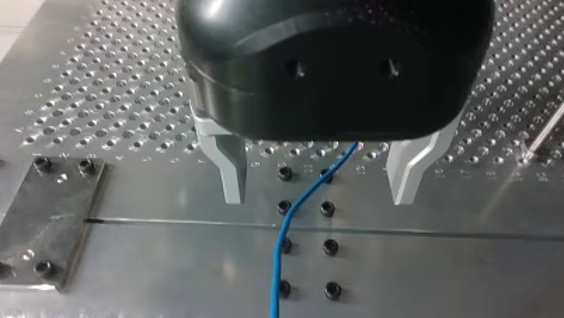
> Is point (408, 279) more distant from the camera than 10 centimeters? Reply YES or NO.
YES
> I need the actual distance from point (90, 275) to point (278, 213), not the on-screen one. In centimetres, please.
12.3
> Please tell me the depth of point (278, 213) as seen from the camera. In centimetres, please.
29.2
